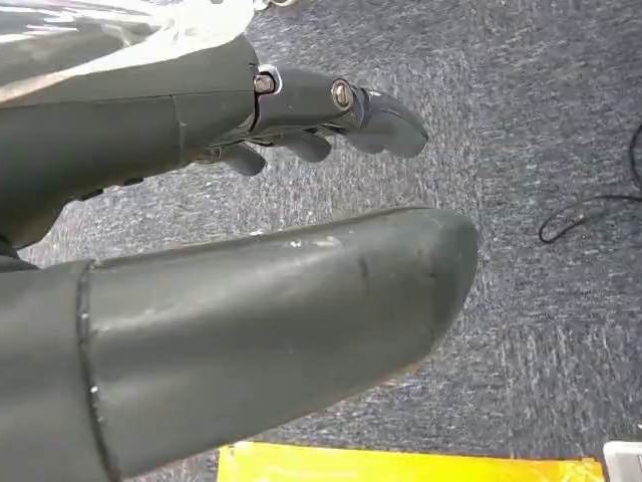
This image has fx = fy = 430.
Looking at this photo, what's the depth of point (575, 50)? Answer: About 0.59 meters
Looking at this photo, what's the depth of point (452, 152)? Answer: About 0.62 meters
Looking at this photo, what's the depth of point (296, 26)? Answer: About 0.82 meters
